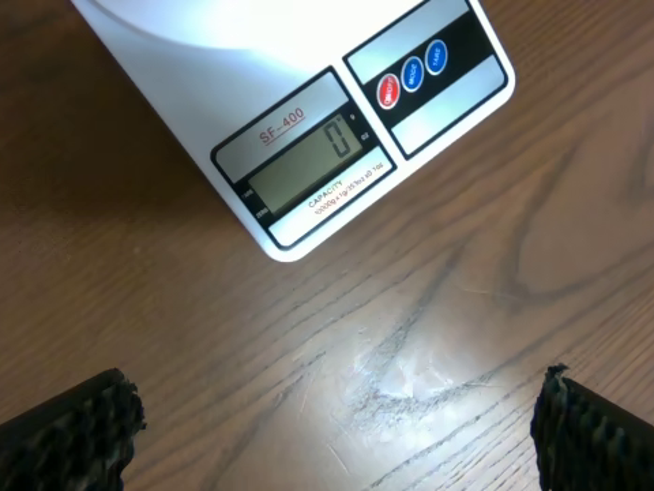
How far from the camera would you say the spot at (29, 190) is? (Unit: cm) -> 20 centimetres
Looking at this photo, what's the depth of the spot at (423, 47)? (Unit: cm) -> 20 centimetres
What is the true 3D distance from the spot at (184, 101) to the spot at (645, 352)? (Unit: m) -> 0.28 metres
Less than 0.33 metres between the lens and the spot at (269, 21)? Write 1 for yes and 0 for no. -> 1
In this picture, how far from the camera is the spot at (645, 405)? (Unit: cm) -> 25 centimetres
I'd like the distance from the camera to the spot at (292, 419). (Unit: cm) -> 22 centimetres
